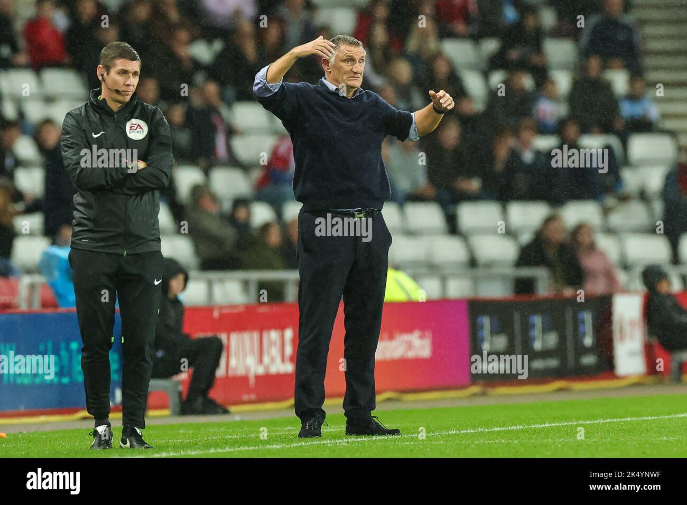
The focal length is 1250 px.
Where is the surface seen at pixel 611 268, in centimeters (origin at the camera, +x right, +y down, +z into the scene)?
(342, 21, 1590)

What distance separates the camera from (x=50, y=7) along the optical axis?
14.7m

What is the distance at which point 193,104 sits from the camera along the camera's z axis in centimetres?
1462

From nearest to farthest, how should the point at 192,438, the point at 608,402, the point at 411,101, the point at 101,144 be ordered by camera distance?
the point at 101,144 → the point at 192,438 → the point at 608,402 → the point at 411,101

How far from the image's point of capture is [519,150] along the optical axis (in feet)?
54.8

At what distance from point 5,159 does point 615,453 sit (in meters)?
8.80

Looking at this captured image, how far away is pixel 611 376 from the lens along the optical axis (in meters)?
14.2

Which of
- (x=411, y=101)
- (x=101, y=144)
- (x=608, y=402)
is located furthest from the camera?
(x=411, y=101)

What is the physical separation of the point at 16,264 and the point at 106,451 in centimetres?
687

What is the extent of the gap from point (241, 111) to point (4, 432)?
7.36m

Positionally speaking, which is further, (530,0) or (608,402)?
(530,0)

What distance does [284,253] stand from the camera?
553 inches

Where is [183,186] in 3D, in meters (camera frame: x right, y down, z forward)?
(-1.86, -0.76, 14.50)

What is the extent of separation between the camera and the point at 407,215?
16.0 metres

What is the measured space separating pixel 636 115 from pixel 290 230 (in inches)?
272

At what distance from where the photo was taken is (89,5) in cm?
1434

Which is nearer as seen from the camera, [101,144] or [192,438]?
[101,144]

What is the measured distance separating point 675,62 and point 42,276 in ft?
42.2

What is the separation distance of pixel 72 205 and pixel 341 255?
5.88 m

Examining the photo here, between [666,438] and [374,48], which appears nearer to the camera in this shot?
[666,438]

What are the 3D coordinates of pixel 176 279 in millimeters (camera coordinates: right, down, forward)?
(-1488, 243, 11141)

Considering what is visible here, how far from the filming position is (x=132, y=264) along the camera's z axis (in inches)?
264

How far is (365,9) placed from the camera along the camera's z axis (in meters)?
17.6
